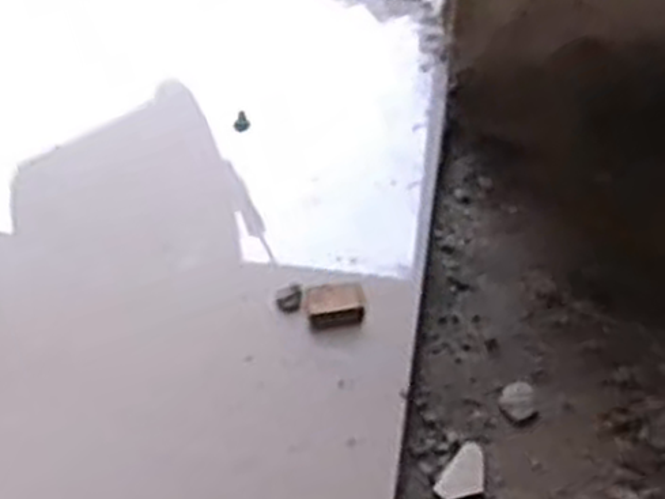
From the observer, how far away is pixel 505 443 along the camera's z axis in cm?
68.3

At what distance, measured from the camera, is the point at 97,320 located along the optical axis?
693 mm

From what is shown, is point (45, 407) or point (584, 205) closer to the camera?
point (45, 407)

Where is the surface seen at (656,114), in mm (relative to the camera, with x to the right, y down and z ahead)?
(216, -90, 715)

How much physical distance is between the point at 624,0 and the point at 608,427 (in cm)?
26.9

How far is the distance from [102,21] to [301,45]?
0.514ft

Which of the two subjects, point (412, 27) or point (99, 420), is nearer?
point (99, 420)

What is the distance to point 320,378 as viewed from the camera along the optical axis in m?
0.672

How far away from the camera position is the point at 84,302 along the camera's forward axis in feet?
2.293

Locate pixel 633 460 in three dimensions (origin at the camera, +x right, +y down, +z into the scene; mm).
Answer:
(190, 134, 674)

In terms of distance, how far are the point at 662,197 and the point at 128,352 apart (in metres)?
0.371

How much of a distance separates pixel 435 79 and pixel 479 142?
5.5 cm

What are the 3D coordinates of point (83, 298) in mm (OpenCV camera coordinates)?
(-167, 33, 700)

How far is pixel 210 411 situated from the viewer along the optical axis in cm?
66.0

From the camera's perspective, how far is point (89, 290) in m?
0.703

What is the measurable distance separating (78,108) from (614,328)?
41.0cm

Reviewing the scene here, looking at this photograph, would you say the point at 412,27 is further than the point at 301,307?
Yes

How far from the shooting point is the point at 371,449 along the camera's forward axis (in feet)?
2.129

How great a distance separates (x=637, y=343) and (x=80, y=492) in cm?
37.4

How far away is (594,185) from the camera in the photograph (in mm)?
739

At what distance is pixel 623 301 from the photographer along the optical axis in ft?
2.412
